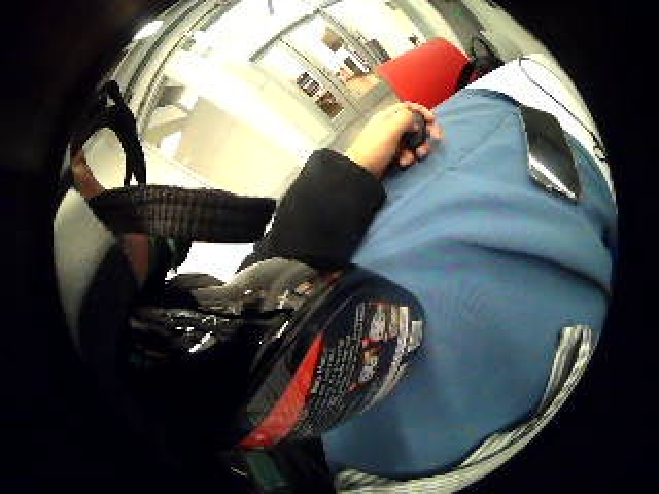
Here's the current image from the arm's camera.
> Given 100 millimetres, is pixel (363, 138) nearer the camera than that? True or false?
false
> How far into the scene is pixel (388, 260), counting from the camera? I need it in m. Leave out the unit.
0.146
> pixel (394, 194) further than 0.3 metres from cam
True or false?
false
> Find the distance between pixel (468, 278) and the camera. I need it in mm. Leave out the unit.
89
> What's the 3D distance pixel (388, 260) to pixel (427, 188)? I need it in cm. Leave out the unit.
9.1
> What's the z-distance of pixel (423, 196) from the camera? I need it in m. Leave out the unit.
0.152
